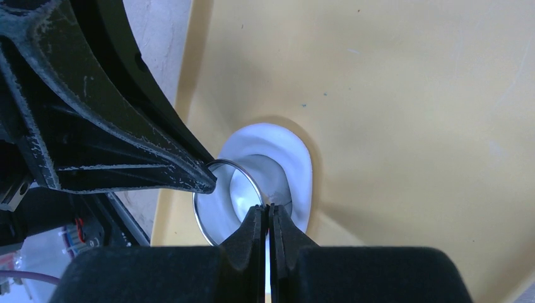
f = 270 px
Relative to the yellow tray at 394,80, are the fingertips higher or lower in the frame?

Lower

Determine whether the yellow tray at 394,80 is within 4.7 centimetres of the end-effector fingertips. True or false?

False

